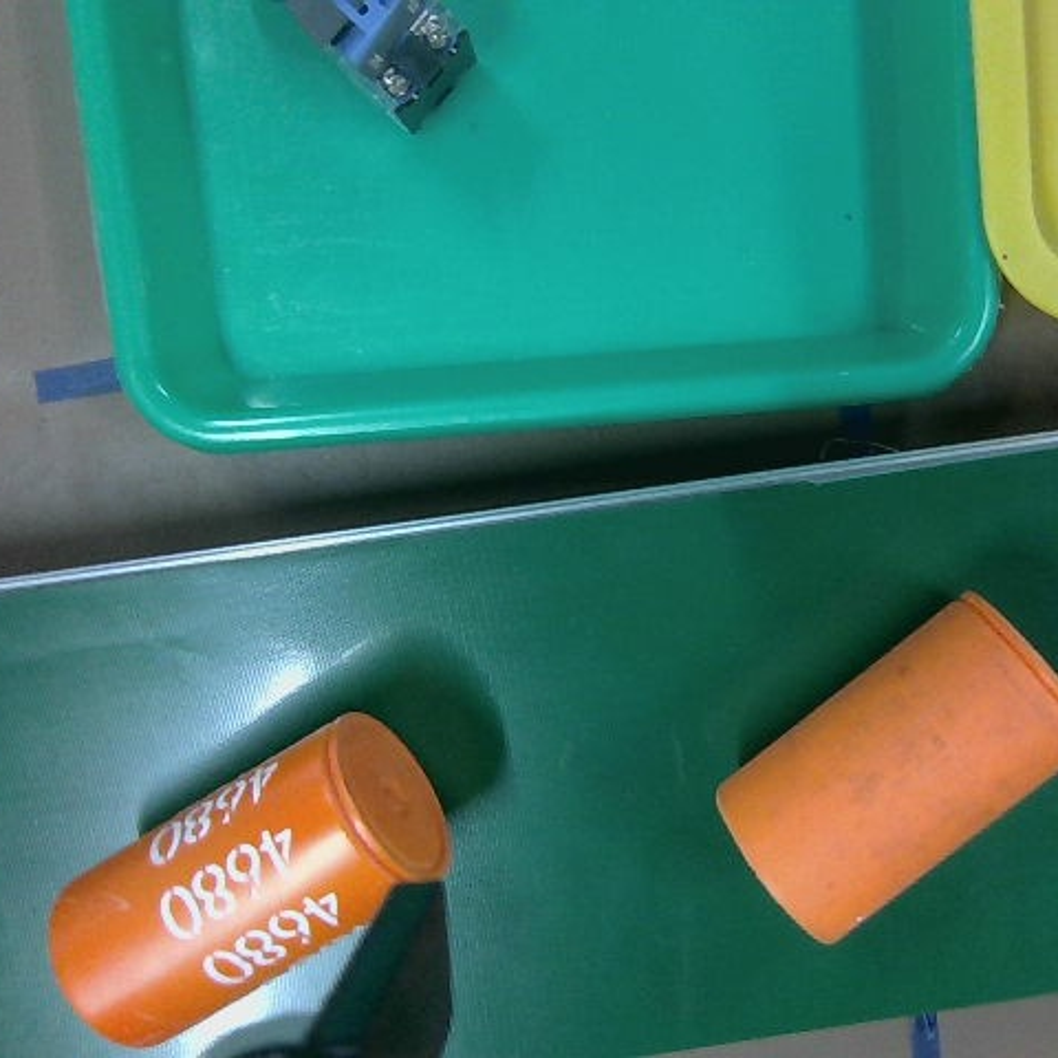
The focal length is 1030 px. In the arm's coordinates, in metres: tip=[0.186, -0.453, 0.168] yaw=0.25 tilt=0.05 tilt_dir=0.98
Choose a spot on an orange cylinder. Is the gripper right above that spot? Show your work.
Orange cylinder: at (283, 860)
Where the gripper would land: (710, 719)
Gap right in the image ~ -0.099 m
Gap up in the image ~ -0.021 m
Image right, in the arm's axes = (cos(yaw), sin(yaw)) = (cos(0.25), sin(0.25)) = (0.969, 0.247)
Image up, in the arm's axes = (-sin(yaw), cos(yaw)) = (-0.247, 0.969)
Move = gap right * image right + gap up * image up = -0.099 * (0.969, 0.247) + (-0.021) * (-0.247, 0.969) = (-0.091, -0.045) m
Target = tip + move = (0.186, -0.453) + (-0.091, -0.045) = (0.095, -0.498) m
Length of the move = sqrt((-0.091)**2 + (-0.045)**2) = 0.102 m
Lined up (within 0.02 m)? 0.102 >= 0.02, so no
